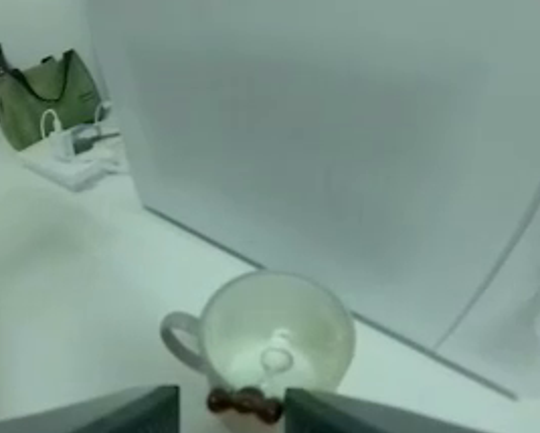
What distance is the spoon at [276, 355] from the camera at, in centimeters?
14.3 cm
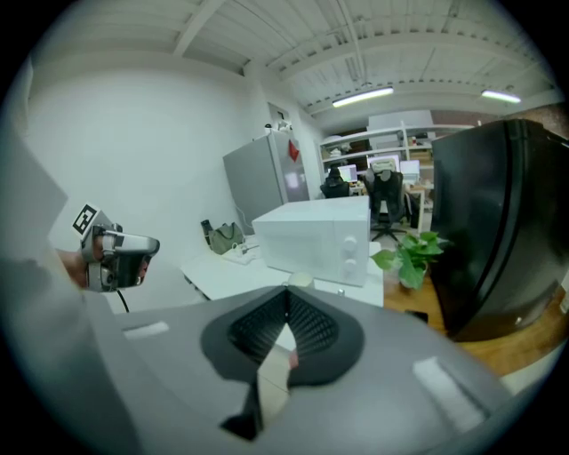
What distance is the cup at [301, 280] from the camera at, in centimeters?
40.4 cm
